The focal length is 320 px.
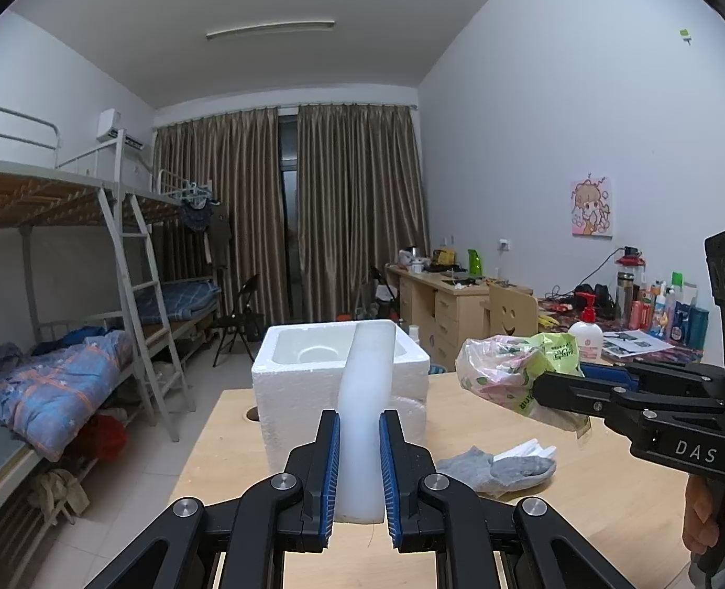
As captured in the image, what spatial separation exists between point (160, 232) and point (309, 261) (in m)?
1.935

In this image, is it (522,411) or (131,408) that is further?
(131,408)

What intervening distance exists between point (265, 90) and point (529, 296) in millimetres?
3856

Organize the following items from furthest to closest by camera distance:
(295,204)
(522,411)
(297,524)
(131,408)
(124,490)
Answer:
1. (295,204)
2. (131,408)
3. (124,490)
4. (522,411)
5. (297,524)

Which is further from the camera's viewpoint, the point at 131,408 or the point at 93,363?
the point at 131,408

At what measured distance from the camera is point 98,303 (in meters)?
2.227

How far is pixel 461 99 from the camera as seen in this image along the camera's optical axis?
2.528m

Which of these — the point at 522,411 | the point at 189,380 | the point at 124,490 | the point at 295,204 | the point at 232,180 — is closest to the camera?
the point at 522,411

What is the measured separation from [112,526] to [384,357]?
1495 millimetres

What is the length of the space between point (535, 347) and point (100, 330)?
1963 millimetres

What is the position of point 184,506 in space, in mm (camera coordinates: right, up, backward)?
(-46, -52, -60)

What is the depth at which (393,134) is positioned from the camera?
3603 mm

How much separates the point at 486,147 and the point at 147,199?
2.568 meters

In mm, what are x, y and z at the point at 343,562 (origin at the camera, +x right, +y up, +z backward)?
(-16, -243, -220)

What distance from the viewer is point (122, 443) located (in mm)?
1181

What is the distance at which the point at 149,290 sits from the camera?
2931mm

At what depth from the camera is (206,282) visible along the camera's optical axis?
335.2 centimetres

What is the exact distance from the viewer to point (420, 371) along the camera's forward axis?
1.019 feet

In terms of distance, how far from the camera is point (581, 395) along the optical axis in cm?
12.4

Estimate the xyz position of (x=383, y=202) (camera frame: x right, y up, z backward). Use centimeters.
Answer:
(24.9, 108.9, -370.3)

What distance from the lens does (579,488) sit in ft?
0.903

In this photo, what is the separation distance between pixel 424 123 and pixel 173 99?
10.307ft
